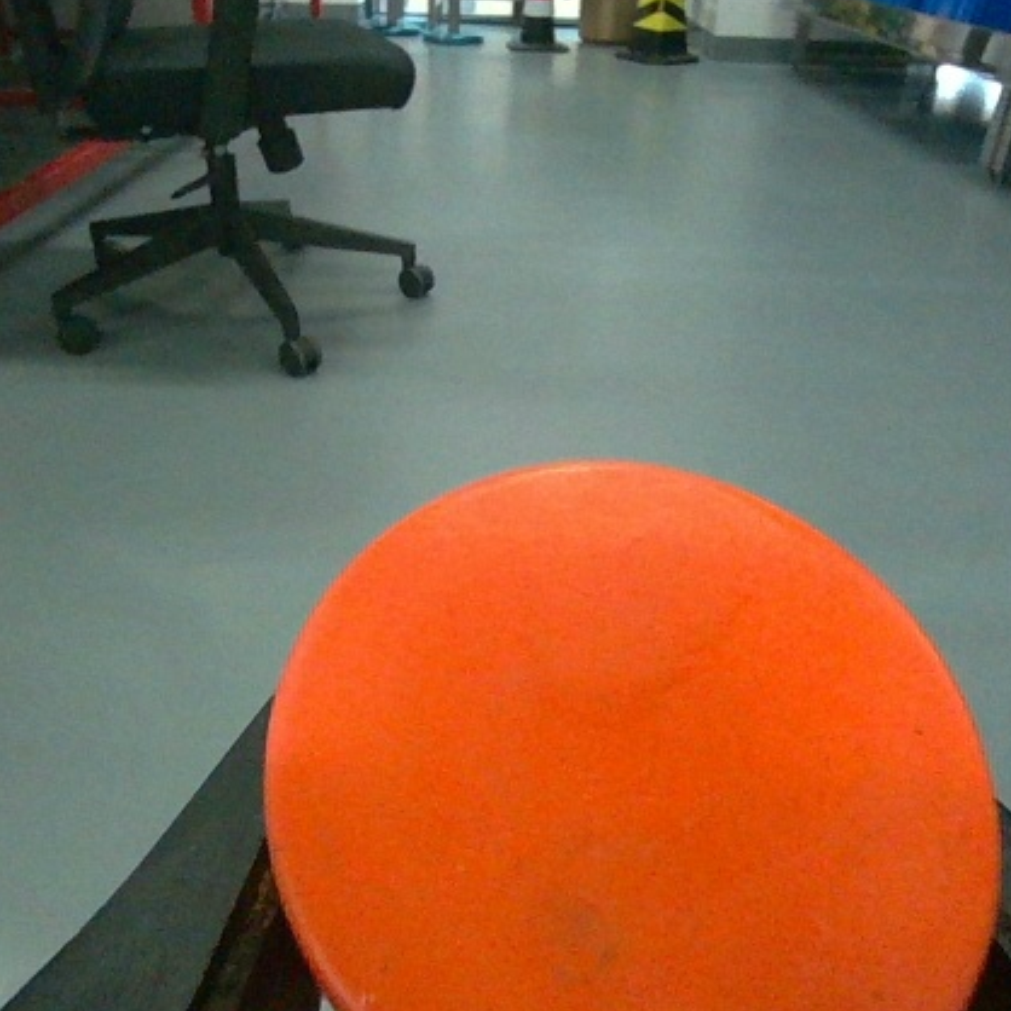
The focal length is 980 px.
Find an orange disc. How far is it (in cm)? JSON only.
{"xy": [634, 753], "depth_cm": 6.2}
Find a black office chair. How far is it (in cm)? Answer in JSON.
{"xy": [230, 100], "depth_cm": 131.0}
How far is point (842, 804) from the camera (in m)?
0.062
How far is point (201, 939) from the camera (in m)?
0.062
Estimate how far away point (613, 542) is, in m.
0.068
